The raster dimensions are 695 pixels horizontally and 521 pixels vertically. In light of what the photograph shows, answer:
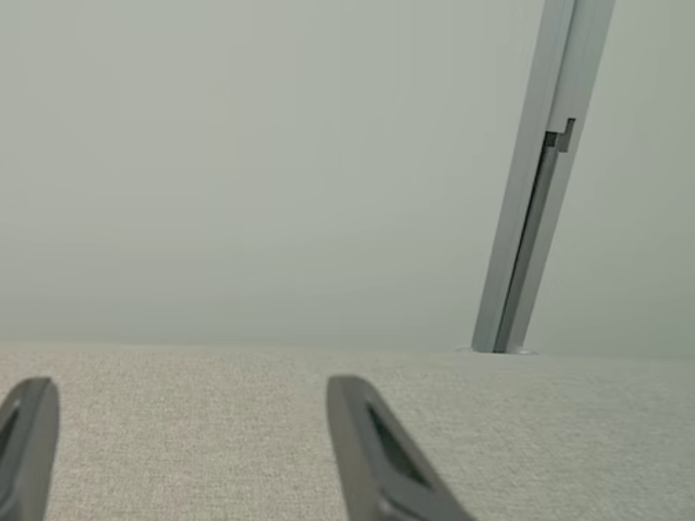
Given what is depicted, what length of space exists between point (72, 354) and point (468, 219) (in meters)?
0.449

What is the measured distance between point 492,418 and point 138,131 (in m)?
0.420

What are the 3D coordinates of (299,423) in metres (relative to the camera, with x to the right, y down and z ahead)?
(-0.027, 0.094, 0.386)

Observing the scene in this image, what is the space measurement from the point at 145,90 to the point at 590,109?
1.454 feet

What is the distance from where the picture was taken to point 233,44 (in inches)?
24.91

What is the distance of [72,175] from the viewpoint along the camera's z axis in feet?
2.085

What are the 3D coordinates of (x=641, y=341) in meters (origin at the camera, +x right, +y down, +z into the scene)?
(0.328, 0.094, 0.848)

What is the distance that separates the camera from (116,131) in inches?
24.86

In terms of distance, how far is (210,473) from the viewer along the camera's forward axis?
330 millimetres

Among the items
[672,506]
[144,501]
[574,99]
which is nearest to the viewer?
[144,501]

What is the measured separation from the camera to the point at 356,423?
93 mm

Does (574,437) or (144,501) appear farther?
(574,437)

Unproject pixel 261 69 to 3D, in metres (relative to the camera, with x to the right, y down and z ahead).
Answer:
(-0.082, -0.179, 0.648)

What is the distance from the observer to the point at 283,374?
1.469ft

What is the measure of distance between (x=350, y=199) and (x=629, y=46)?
11.89 inches

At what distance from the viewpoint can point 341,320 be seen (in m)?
0.759

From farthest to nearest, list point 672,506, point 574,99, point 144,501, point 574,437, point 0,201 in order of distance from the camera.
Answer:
1. point 574,99
2. point 0,201
3. point 574,437
4. point 672,506
5. point 144,501

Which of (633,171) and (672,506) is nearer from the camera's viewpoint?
(672,506)

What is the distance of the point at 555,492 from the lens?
1.145 feet

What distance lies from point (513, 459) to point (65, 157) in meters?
0.484

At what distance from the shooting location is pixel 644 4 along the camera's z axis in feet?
2.358

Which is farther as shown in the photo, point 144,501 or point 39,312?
point 39,312

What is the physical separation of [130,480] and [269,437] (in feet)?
0.268
